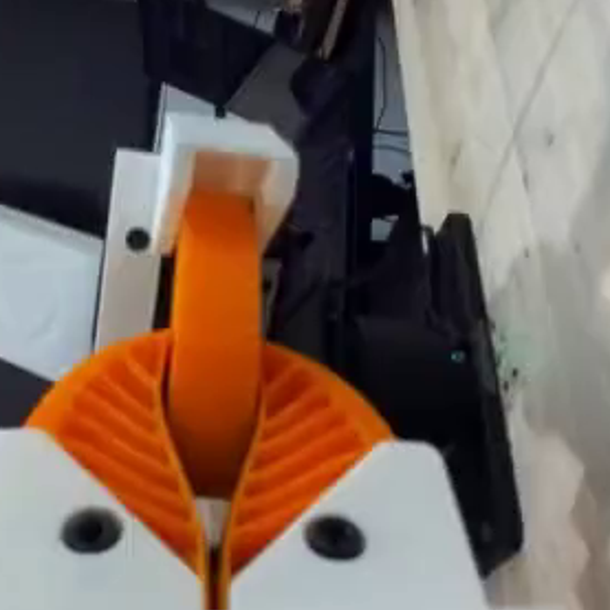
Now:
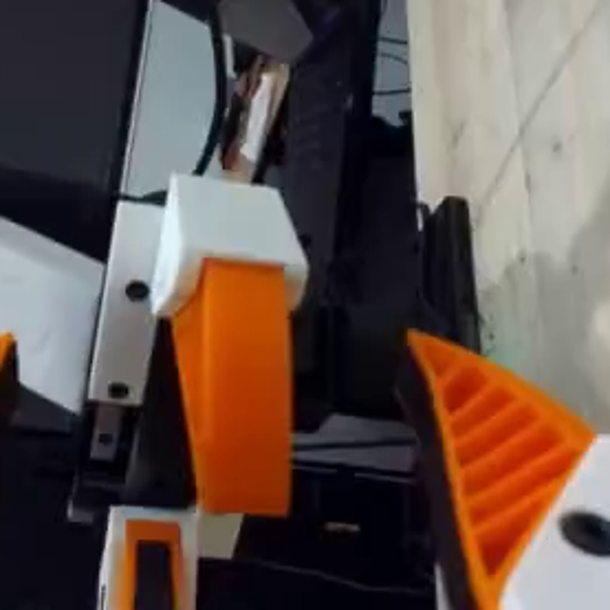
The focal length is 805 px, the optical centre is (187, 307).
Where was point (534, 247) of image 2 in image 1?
[536, 239]
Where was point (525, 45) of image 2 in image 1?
[511, 57]
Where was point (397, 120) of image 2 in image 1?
[400, 179]
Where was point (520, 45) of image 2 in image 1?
[507, 59]
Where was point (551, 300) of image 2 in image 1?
[557, 283]
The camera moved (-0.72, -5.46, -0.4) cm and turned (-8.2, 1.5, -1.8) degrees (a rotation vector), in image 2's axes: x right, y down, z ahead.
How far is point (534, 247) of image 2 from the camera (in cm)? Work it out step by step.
In image 1: (536, 239)
Lens distortion: small
Corrected for the turn = (536, 239) rotated by (8.2, -1.5, 1.8) degrees = (522, 133)
Parallax in y = 133 - 247 = -114 px
Pixels from centre = 133 - 307 = -174 px
Depth = (focal length × move down - pixels from centre × move ahead) / parallax = (805 × (-5.46) - (-174) × (-0.4)) / (-114) = (-4395.3 - 69.6) / (-114) = -4464.9 / (-114) = 39.2 cm
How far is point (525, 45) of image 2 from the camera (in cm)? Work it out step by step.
In image 1: (511, 57)
Lens distortion: small
Corrected for the turn = (511, 57) rotated by (8.2, -1.5, 1.8) degrees = (514, -62)
Parallax in y = -62 - 45 = -107 px
Pixels from centre = -62 - 307 = -369 px
Depth = (focal length × move down - pixels from centre × move ahead) / parallax = (805 × (-5.46) - (-369) × (-0.4)) / (-107) = (-4395.3 - 147.6) / (-107) = -4542.9 / (-107) = 42.5 cm
